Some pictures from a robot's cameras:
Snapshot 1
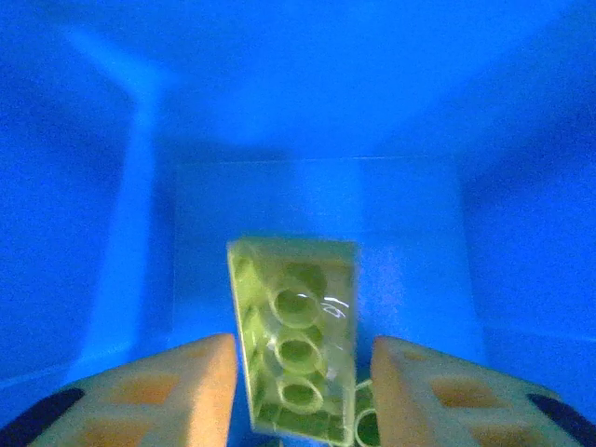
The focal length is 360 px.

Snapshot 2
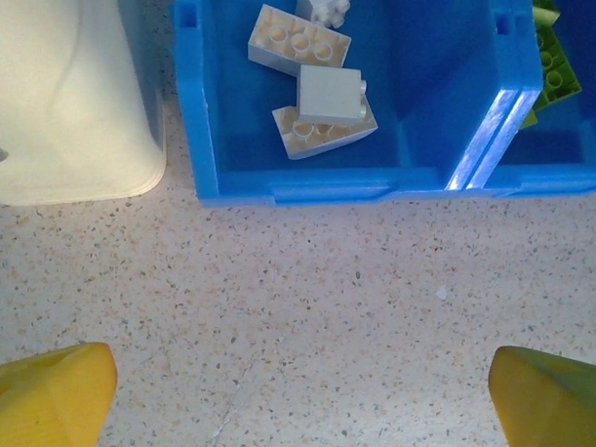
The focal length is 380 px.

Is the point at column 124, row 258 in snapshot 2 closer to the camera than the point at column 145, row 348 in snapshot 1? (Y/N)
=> N
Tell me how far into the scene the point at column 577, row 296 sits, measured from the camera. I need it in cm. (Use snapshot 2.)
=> 28.5 cm
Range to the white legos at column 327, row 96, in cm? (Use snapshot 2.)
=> 23.3 cm
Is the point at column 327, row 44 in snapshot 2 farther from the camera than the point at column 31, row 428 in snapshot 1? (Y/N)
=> Y
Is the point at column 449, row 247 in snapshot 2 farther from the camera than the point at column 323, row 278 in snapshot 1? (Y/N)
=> Y
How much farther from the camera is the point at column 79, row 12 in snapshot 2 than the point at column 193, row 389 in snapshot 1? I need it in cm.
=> 5.1 cm
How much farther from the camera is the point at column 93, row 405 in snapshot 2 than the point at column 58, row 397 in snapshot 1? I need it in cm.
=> 2.3 cm
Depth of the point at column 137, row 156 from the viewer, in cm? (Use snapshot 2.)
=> 20.0 cm
